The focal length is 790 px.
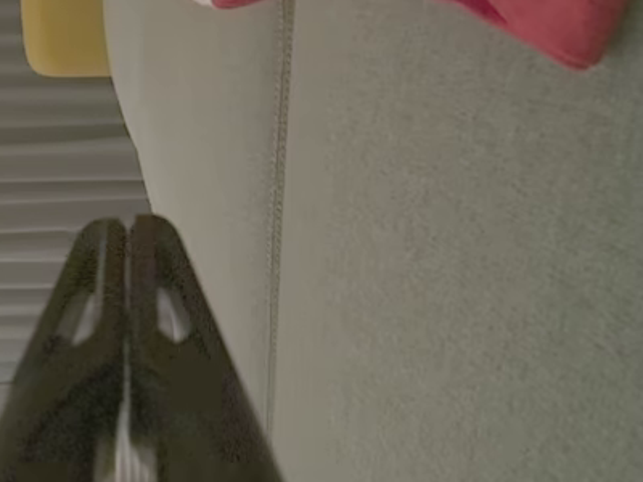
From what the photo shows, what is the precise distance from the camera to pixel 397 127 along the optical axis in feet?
0.909

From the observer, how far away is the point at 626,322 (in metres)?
0.188

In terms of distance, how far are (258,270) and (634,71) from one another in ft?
1.749

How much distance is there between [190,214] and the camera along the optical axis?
87.8cm

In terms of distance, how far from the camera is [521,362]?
222 mm

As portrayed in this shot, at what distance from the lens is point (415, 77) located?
10.36 inches

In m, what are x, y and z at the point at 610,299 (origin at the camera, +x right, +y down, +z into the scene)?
(0.060, 0.012, 0.191)

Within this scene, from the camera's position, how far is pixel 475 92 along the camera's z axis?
231 millimetres

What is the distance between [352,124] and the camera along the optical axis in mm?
315

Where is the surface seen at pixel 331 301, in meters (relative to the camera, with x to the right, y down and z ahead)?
(0.003, 0.025, 0.352)

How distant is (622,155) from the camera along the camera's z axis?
18.2 cm

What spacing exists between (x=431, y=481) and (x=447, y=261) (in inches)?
2.90

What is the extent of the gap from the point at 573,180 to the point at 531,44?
0.106 ft

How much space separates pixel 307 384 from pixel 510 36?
0.745 ft

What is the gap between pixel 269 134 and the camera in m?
0.639

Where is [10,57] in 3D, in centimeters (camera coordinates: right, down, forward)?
(-148.9, -89.6, 359.5)

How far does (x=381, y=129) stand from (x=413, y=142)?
27 mm

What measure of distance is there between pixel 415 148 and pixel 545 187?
6.6cm
